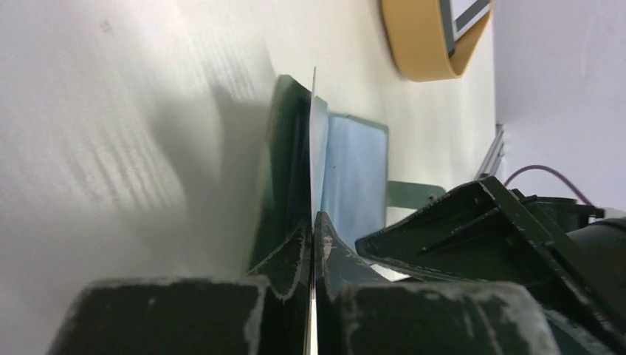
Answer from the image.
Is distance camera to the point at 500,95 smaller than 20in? No.
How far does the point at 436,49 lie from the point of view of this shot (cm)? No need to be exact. Around 23cm.
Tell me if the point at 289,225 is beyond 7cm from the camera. Yes.
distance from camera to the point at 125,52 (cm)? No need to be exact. Around 10cm.
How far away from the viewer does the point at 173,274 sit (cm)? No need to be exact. Around 12cm.
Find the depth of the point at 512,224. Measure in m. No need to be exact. Around 0.15m.
